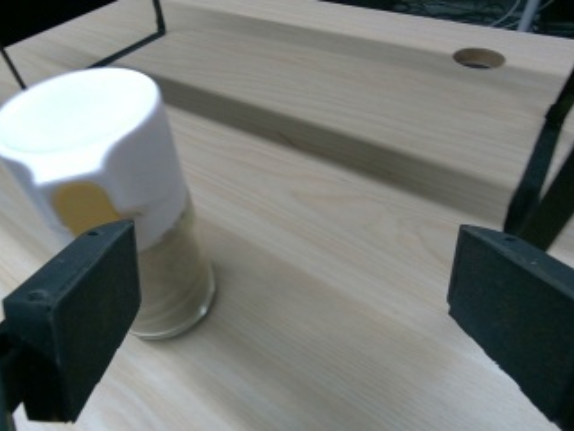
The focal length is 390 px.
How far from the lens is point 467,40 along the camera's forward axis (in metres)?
0.439

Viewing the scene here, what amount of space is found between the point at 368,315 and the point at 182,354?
0.099 m

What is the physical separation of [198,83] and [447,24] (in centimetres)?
30.5

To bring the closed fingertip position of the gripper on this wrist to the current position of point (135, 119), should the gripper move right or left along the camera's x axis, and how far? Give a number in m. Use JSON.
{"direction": "left", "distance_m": 0.049}

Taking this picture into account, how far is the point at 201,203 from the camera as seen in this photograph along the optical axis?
0.271 meters

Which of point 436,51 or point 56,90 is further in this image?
point 436,51

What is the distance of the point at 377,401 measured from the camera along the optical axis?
182 mm

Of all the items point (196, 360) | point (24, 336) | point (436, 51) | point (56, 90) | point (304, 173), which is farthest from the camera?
point (436, 51)

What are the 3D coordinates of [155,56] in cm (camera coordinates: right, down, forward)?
(-15.5, -18.7, 44.7)

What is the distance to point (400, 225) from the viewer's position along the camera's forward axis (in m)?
0.254

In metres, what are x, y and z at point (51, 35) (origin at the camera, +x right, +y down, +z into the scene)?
(-0.327, -0.250, 0.514)

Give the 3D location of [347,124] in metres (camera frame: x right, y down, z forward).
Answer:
(0.050, -0.076, 0.333)

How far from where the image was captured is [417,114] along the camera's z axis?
0.341m

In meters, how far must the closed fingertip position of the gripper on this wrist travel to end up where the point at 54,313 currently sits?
0.065

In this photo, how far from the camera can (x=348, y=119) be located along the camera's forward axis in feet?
1.113

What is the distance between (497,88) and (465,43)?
0.098 metres

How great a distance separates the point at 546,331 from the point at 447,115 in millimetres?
299

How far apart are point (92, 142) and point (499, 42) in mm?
460

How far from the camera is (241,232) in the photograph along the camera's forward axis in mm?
251

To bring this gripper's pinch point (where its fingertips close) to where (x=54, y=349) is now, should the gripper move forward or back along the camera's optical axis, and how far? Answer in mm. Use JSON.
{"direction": "back", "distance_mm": 51}

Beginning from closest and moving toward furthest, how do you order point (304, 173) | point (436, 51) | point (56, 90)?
point (56, 90) → point (304, 173) → point (436, 51)

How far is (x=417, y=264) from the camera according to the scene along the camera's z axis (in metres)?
0.233

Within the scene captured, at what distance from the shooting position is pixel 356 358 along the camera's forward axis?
19.5 centimetres

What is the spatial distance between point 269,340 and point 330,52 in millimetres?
342

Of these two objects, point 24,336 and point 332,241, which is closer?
point 24,336

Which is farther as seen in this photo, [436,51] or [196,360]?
[436,51]

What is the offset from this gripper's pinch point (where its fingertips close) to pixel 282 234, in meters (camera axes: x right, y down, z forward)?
(-0.004, 0.006, 0.137)
